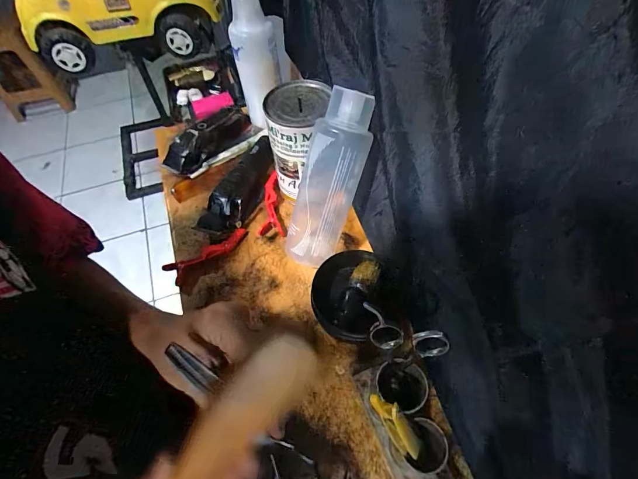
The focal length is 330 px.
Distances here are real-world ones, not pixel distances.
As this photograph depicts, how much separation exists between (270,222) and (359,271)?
5.83 inches

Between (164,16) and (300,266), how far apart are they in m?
1.33

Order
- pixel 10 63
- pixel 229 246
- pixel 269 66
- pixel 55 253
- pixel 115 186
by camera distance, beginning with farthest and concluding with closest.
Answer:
1. pixel 10 63
2. pixel 115 186
3. pixel 269 66
4. pixel 229 246
5. pixel 55 253

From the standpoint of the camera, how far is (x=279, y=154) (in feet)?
1.33

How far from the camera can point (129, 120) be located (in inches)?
88.63

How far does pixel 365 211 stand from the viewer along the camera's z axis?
0.39 m

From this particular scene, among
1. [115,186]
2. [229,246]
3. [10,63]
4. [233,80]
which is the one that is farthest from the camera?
[10,63]

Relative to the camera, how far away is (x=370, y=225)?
394mm

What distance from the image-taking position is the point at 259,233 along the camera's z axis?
1.465 ft

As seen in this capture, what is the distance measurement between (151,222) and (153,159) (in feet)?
1.11

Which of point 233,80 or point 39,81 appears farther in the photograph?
point 39,81

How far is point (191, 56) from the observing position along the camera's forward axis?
4.491 feet

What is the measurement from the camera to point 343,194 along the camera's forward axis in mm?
349

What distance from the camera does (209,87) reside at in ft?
3.83

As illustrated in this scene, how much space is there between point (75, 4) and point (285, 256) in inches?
53.73

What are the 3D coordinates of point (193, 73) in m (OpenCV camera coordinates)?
(-0.453, -0.601, 1.194)

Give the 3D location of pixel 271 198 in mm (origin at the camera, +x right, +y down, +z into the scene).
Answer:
(-66, -58, 465)

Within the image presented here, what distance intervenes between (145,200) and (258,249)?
1.54 m

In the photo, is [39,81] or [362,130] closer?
[362,130]

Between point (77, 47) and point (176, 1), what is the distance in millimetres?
391

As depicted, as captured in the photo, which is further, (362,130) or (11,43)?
(11,43)

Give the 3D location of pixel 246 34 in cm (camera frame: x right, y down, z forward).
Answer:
(-9.8, -27.9, 44.9)

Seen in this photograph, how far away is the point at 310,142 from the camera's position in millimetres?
376
